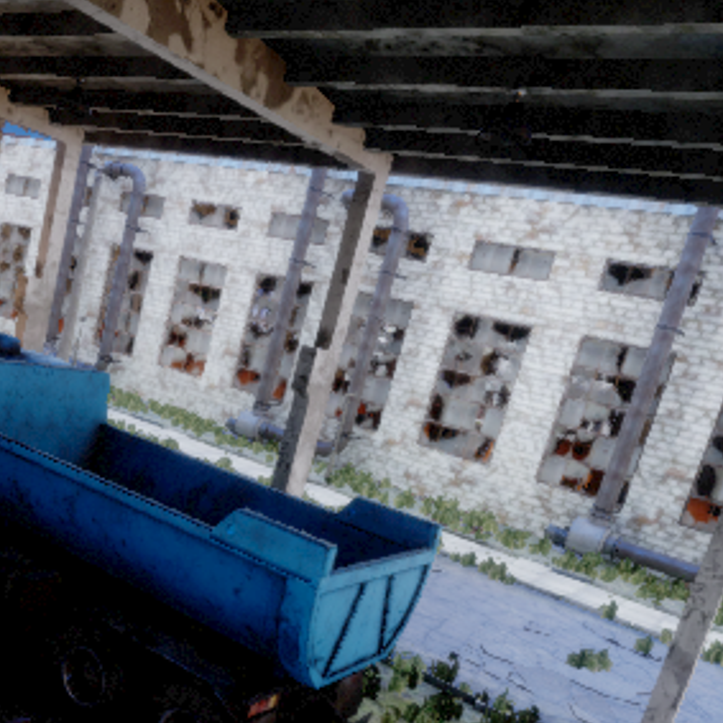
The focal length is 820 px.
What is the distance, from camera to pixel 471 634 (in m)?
16.7

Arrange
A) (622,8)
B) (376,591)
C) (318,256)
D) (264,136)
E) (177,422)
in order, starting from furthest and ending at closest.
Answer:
1. (318,256)
2. (177,422)
3. (264,136)
4. (376,591)
5. (622,8)

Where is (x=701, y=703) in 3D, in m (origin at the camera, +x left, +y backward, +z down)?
(-6.32, -16.55, 6.62)

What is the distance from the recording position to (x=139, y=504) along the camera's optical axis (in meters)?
8.52

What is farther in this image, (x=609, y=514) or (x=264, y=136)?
(x=609, y=514)

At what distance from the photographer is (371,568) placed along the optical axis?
8.44 meters

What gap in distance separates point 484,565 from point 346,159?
13133 millimetres

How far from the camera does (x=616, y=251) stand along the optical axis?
97.8 ft

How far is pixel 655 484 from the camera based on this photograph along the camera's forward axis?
1121 inches

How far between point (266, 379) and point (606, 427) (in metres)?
56.8

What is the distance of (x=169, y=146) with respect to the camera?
1572 centimetres

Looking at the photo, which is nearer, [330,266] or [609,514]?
[609,514]

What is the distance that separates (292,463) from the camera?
1313 cm

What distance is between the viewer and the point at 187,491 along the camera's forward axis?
451 inches

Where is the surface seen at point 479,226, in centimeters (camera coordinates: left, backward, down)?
(-386, -3193, -462)

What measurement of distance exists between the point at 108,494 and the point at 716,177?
7.76 meters

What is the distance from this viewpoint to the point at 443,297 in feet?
106

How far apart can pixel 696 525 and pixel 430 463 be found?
8908 mm

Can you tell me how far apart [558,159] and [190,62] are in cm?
485

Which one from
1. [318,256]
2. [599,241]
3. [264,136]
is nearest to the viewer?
[264,136]

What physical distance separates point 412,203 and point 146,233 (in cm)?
1332

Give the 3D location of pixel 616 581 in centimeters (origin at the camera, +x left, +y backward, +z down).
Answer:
(-736, -2582, 669)

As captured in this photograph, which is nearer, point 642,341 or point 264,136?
point 264,136
